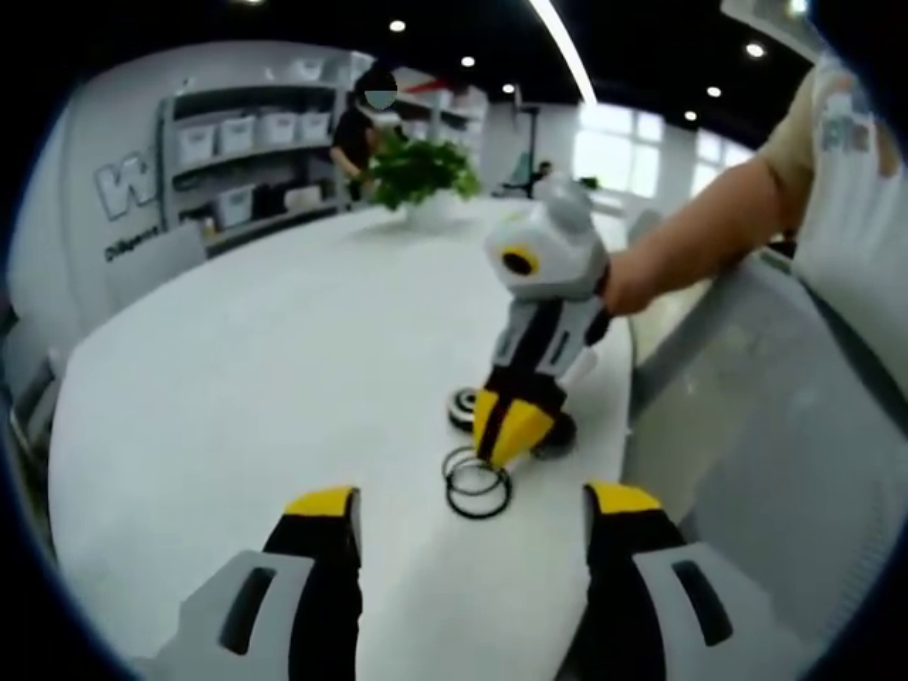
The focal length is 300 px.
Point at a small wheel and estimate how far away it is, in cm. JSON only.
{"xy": [461, 403], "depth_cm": 24.8}
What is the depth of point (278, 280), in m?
0.533
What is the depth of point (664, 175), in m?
3.175
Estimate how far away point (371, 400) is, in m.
0.273
